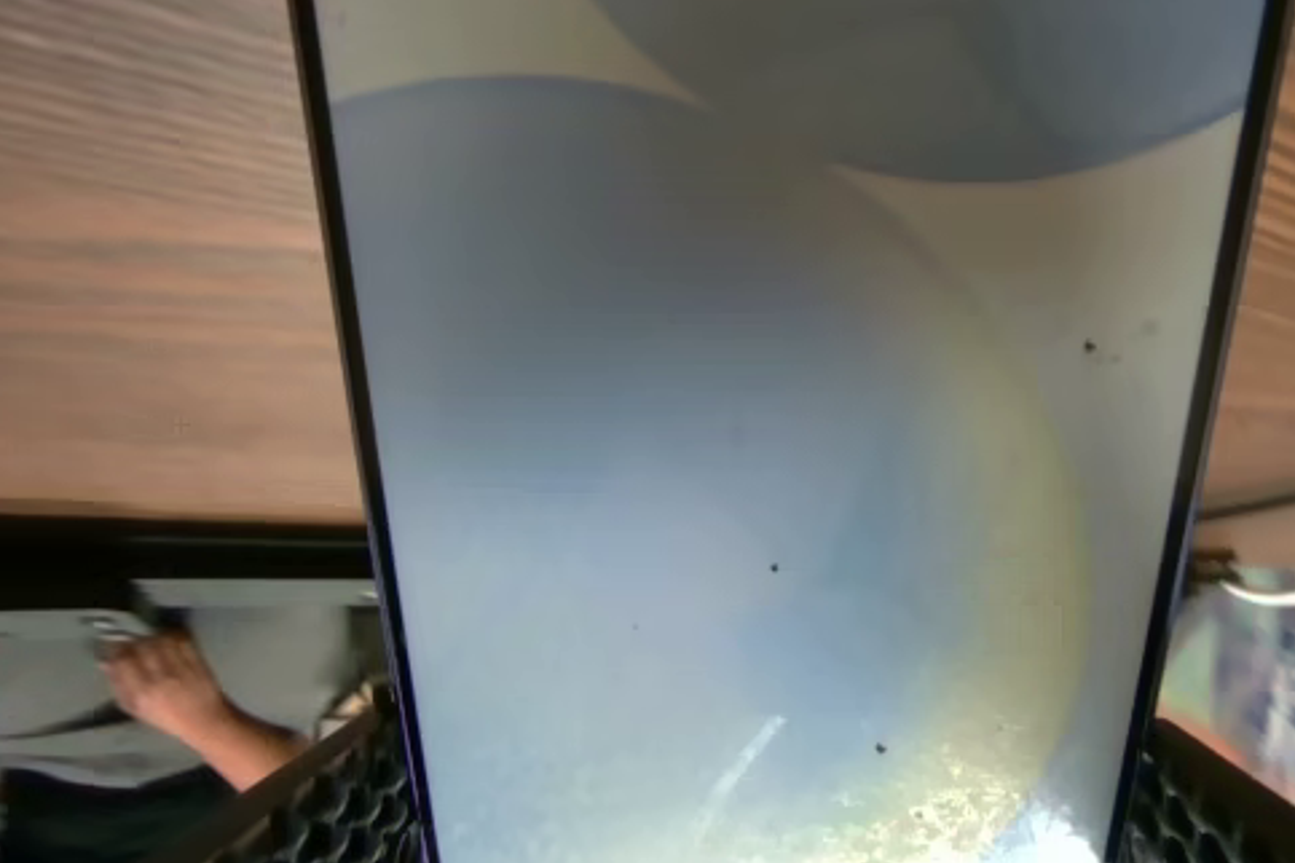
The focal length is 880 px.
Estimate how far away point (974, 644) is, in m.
0.083
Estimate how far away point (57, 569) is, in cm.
26.9
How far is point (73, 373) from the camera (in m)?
0.168
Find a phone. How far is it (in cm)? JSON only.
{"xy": [789, 221], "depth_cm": 6.7}
